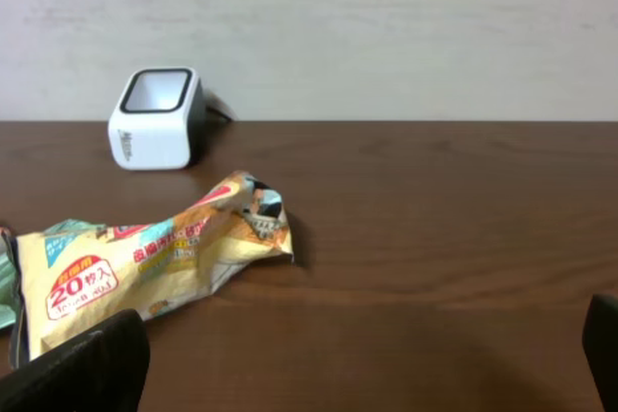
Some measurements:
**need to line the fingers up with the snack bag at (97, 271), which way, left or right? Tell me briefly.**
Left, no doubt.

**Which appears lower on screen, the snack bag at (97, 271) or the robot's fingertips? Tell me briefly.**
The robot's fingertips are lower in the image.

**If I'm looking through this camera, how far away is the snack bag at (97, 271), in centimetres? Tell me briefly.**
25.4 centimeters.

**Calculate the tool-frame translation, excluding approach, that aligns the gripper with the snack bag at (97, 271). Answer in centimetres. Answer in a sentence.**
It's 15.3 centimeters left and 8.1 centimeters down.

